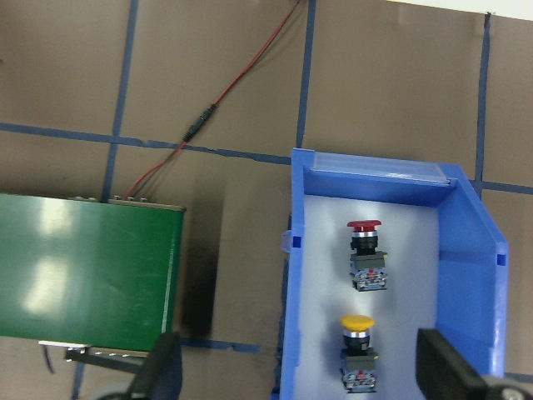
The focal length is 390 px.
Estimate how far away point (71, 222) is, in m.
0.42
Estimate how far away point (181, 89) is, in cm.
50.8
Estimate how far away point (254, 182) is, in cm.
49.8
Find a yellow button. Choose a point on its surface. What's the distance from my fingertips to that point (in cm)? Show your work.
Where the fingertips would meet: at (296, 339), depth ≈ 16.0 cm
Yellow button: at (352, 322), depth ≈ 42.6 cm
Forward = object depth - fingertip depth = 42.6 - 16.0 = 26.6 cm
Right of the fingertips ≈ 8.1 cm
Down from the fingertips ≈ 7.7 cm
Distance = sqrt(forward^2 + right^2 + down^2) = sqrt(26.6^2 + 8.1^2 + 7.7^2) = 28.9 cm
